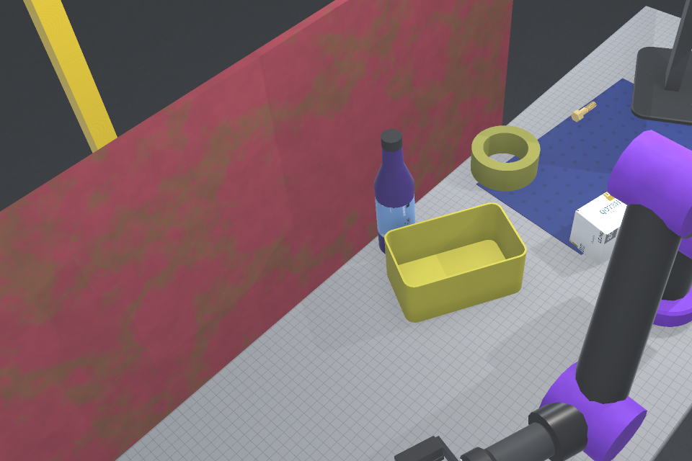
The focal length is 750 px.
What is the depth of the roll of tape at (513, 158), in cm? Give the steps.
Physical size: about 10.9 cm
Edges: (471, 155), (537, 160)
Apparent size = sqrt((537 - 471)^2 + (160 - 155)^2) = 66 px
Depth = focal length * physical size / apparent size = 750 * 10.9 / 66 = 123.9 cm
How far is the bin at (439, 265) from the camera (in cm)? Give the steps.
Physical size: about 20.4 cm
Edges: (389, 280), (522, 241)
Apparent size = sqrt((522 - 389)^2 + (280 - 241)^2) = 139 px
Depth = focal length * physical size / apparent size = 750 * 20.4 / 139 = 110.1 cm
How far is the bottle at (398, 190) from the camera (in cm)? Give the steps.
Physical size: about 5.7 cm
Edges: (375, 191), (414, 190)
Apparent size = sqrt((414 - 375)^2 + (191 - 190)^2) = 39 px
Depth = focal length * physical size / apparent size = 750 * 5.7 / 39 = 109.6 cm
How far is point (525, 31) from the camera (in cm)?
282.5
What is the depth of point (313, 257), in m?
1.777
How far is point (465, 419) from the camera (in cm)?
100.4
